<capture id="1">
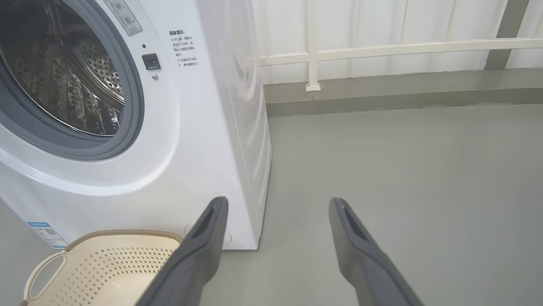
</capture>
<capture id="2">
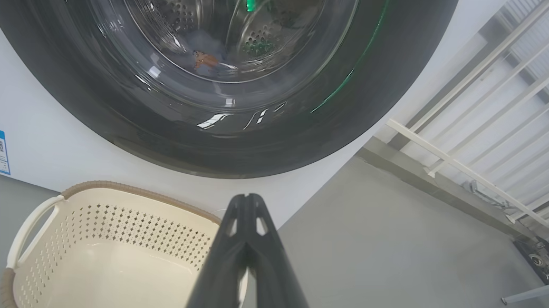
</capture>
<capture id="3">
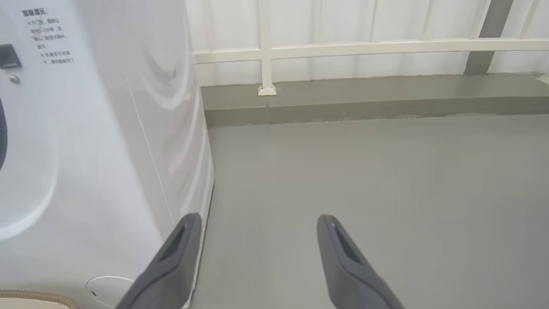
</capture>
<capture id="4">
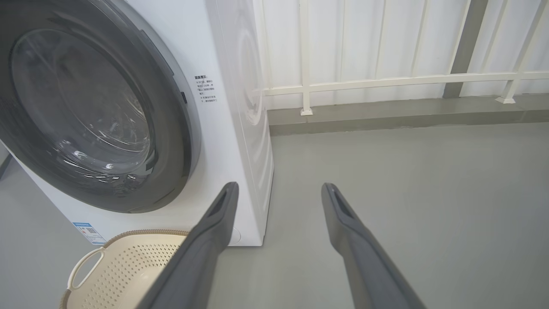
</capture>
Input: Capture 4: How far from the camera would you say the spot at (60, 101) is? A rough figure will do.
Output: 44 cm
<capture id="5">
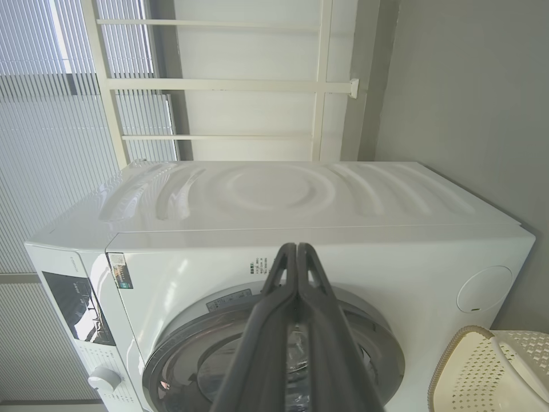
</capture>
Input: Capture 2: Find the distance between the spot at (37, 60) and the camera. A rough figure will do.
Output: 24 cm
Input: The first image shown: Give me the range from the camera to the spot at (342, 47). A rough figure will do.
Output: 113 cm
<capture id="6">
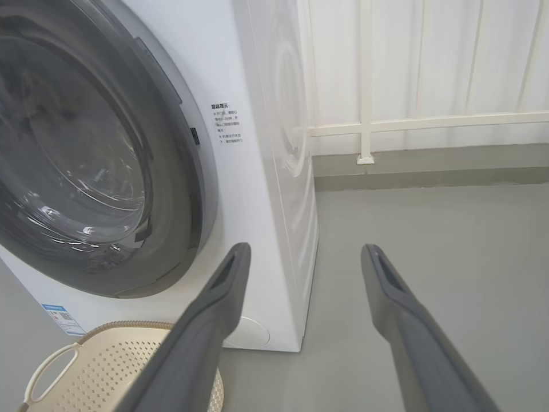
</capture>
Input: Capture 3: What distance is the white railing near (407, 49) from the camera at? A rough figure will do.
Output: 109 cm
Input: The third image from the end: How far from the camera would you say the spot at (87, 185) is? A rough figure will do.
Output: 46 cm
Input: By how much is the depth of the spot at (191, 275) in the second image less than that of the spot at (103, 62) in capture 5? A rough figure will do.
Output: 46 cm
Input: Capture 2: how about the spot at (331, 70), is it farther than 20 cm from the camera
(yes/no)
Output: yes
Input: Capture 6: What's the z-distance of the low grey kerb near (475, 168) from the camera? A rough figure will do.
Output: 93 cm
